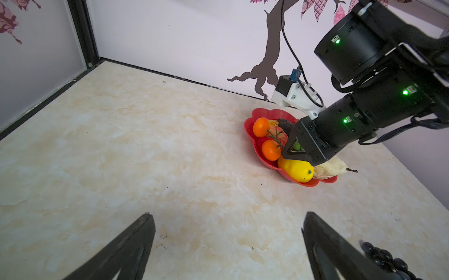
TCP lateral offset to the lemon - 150 mm right.
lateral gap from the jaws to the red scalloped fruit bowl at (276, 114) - 156 mm right.
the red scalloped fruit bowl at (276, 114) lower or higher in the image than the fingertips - Higher.
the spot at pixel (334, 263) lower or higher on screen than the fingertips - Lower.
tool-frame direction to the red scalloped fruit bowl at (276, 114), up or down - Down.
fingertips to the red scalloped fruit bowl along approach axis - 399 mm.
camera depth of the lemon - 319 mm.
